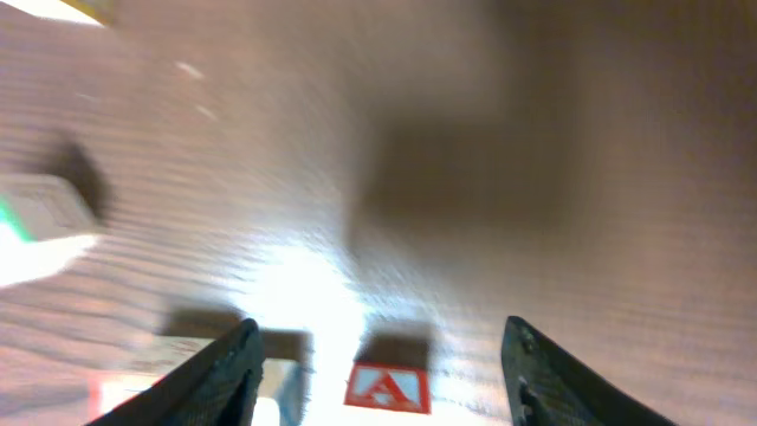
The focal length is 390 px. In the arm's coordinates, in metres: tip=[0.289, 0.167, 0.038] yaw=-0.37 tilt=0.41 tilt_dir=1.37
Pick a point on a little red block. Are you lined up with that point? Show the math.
Little red block: pixel (385, 386)
Where the gripper would land: (385, 299)
Offset right in the image ≈ 0.000 m
Offset up in the image ≈ -0.028 m
Image right, in the arm's axes = (cos(yaw), sin(yaw)) = (cos(-0.37), sin(-0.37)) = (0.932, -0.362)
Image up, in the arm's axes = (-sin(yaw), cos(yaw)) = (0.362, 0.932)
Move = offset right × image right + offset up × image up = 0.000 × (0.932, -0.362) + (-0.028) × (0.362, 0.932) = (-0.010, -0.026) m
Goal = tip + move = (0.289, 0.167) + (-0.010, -0.026) = (0.279, 0.141) m
Distance to move = √((-0.010)² + (-0.026)²) = 0.028 m
Lined up (within 0.02 m)? 0.028 ≥ 0.02, so no
